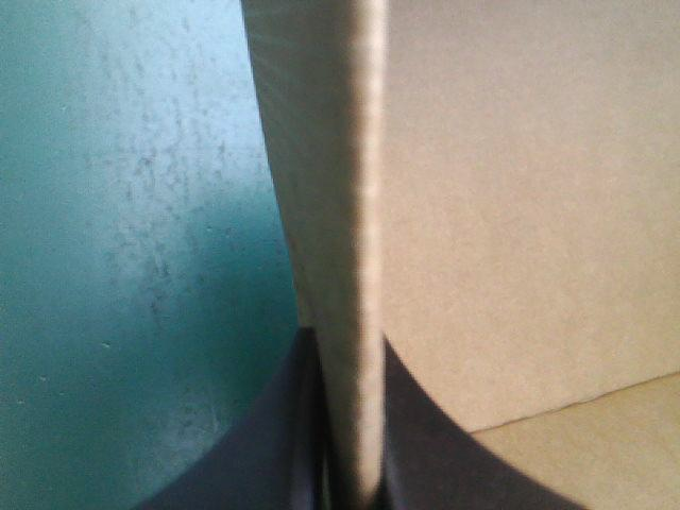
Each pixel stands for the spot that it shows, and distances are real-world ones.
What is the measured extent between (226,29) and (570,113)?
213mm

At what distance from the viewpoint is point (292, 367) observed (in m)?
0.097

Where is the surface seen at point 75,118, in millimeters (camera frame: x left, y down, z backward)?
(133, -57, -273)

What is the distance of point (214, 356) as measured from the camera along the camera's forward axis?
0.903ft

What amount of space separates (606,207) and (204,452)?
217 mm

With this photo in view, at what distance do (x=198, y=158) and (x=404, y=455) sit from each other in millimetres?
245

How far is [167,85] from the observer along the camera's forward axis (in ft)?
0.954

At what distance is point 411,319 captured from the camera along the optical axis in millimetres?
176

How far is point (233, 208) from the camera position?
11.47 inches

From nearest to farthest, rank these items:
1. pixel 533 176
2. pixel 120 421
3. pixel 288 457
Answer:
pixel 288 457 → pixel 533 176 → pixel 120 421

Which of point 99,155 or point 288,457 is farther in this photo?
point 99,155

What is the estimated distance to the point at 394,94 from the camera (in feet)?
0.493

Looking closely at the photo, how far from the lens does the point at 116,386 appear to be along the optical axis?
0.849 ft

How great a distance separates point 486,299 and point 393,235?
4.3 cm

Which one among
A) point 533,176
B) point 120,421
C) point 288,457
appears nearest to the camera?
point 288,457

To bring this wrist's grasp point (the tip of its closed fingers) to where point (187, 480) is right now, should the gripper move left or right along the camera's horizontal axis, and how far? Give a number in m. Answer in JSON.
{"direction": "left", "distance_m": 0.020}

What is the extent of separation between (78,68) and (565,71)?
238 mm

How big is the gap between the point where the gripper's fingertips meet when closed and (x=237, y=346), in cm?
17.2

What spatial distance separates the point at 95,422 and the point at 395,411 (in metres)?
0.222

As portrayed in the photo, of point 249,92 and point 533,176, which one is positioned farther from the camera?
point 249,92

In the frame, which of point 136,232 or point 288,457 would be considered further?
point 136,232

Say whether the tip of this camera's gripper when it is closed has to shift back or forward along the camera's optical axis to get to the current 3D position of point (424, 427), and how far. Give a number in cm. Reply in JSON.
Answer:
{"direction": "back", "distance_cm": 4.3}

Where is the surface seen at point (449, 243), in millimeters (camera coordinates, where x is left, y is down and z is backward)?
(-37, 5, -169)

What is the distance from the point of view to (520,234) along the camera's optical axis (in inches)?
6.91

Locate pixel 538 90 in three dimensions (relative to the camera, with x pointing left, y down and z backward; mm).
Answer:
(-62, -42, -161)

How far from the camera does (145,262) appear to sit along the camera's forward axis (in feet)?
0.891

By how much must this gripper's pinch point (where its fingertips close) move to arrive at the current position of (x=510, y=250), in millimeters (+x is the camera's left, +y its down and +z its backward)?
(-57, -24, -57)
